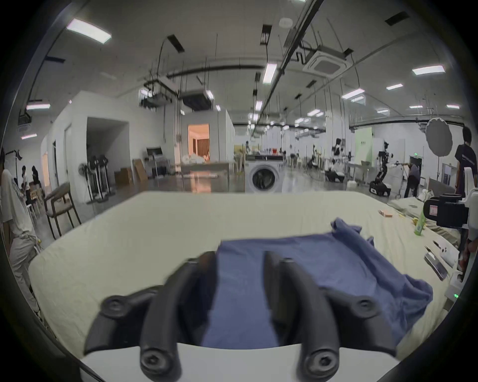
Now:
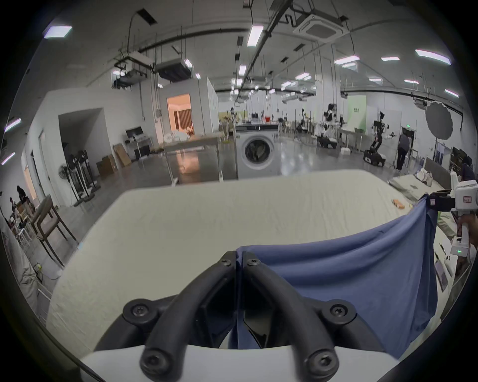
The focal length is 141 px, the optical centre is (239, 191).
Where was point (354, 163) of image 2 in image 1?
hidden
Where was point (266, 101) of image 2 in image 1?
[281, 137]
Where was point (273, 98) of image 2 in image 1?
[287, 134]
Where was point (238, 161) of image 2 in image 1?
[245, 186]
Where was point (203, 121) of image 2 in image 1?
[219, 151]
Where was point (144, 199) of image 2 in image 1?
[161, 198]
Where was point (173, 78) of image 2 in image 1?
[195, 107]
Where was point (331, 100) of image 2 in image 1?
[340, 135]
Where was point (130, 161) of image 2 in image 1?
[146, 178]
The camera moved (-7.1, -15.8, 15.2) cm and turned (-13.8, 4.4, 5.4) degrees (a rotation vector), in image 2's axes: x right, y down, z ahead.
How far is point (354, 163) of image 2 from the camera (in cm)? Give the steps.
Match in image 1: hidden, so can't triangulate
Depth by eye ≈ 273.9 cm
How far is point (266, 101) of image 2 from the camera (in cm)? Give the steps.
Match in image 1: (281, 137)
Lens distortion: too large to triangulate
Depth by eye ≈ 648.2 cm
